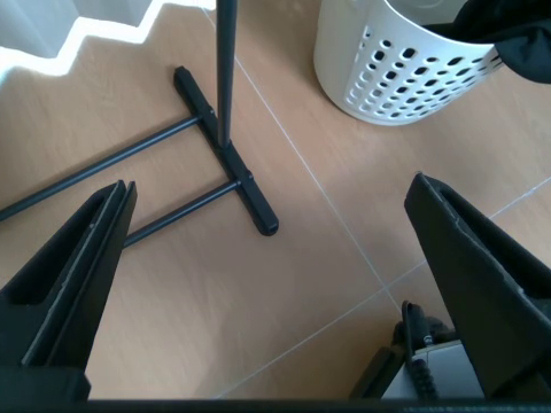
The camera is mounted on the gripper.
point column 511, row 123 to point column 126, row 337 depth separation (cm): 22.9
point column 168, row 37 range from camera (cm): 82.7
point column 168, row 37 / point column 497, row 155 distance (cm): 77.8
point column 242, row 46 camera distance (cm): 84.8
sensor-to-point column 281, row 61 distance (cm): 85.3
